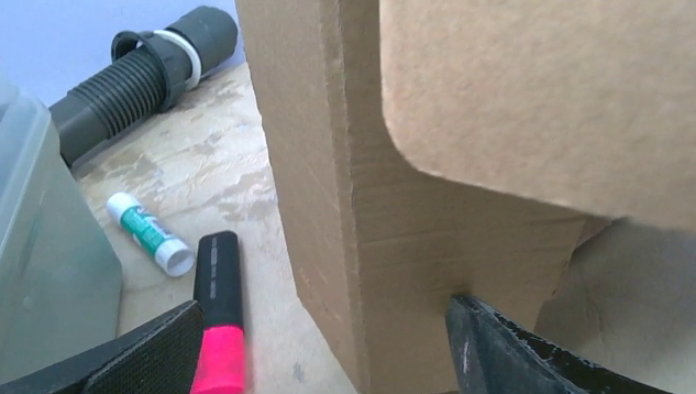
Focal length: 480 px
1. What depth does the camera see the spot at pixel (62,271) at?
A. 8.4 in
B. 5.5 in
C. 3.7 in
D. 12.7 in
A
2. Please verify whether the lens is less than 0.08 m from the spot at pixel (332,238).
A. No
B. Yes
A
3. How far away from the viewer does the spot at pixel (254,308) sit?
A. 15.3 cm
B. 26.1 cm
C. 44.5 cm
B
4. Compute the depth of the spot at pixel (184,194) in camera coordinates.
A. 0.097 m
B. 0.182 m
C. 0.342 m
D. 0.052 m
C
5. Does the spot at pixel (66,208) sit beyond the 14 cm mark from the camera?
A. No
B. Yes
B
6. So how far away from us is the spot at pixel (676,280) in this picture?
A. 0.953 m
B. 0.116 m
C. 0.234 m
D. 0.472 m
C
